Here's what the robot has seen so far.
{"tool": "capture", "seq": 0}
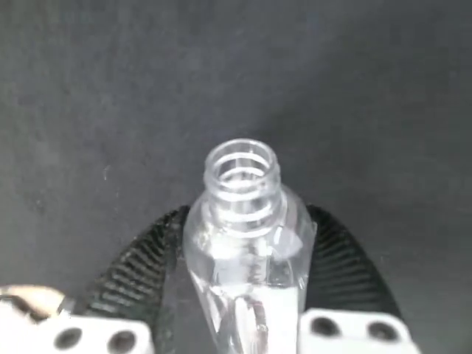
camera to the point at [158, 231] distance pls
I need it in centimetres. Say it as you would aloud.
Eleven centimetres
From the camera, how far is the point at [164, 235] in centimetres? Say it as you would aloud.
Eleven centimetres
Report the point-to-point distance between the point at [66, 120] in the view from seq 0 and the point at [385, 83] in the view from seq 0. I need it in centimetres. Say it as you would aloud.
Thirteen centimetres
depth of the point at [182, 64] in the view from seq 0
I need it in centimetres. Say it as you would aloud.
Thirteen centimetres
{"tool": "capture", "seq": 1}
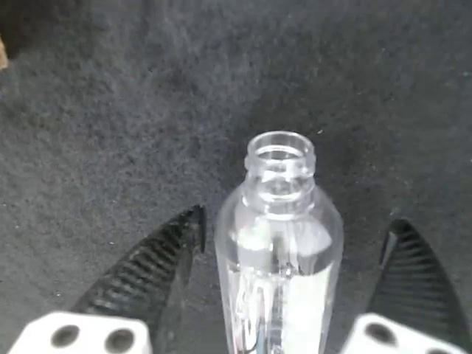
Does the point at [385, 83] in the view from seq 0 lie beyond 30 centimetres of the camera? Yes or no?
No
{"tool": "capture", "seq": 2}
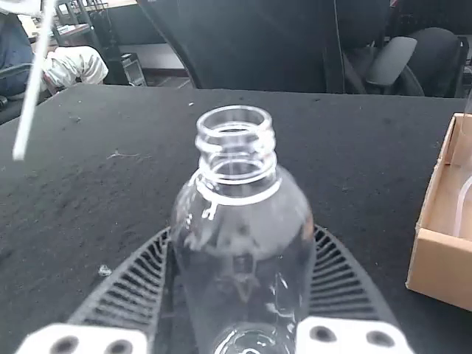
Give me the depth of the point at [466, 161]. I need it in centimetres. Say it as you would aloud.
Twenty-six centimetres
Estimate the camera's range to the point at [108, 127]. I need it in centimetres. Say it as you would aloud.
Forty-six centimetres
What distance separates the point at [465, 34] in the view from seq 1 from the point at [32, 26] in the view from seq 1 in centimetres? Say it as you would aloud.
Thirteen centimetres
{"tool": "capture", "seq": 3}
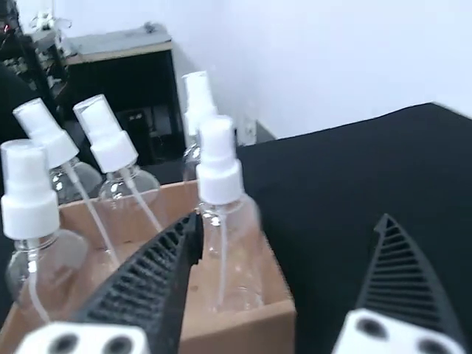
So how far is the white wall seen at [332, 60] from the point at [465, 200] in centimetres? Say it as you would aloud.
Forty-nine centimetres
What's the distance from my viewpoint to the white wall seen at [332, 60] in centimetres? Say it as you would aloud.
Seventy-three centimetres
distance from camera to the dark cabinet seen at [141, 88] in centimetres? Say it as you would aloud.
One hundred seventy-five centimetres
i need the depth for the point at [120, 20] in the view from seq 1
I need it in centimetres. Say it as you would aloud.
Ten centimetres
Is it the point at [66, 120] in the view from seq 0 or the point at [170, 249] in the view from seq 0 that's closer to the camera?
The point at [170, 249] in the view from seq 0
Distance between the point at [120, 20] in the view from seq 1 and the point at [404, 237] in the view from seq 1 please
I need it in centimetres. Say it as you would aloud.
Eleven centimetres
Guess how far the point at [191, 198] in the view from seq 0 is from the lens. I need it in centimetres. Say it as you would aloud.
Sixteen centimetres
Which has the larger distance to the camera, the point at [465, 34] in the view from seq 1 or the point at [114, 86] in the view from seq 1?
The point at [114, 86] in the view from seq 1
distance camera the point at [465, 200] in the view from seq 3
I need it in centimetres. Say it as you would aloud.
Thirty-two centimetres
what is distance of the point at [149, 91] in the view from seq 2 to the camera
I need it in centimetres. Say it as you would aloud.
Fifty-three centimetres
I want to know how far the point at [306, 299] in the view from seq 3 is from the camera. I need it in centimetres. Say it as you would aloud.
Twenty-five centimetres
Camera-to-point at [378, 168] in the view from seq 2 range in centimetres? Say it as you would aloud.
Thirty centimetres
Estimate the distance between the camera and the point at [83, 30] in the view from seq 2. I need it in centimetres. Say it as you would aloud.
One hundred ninety-three centimetres
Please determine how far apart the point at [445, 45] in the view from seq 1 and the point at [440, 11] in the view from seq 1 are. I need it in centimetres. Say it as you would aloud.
One centimetre
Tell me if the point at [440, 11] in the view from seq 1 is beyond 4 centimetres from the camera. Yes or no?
Yes
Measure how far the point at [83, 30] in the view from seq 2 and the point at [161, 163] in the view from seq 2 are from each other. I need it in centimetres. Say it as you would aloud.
One hundred ninety-two centimetres
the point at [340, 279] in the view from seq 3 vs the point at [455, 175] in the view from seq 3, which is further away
The point at [455, 175] in the view from seq 3
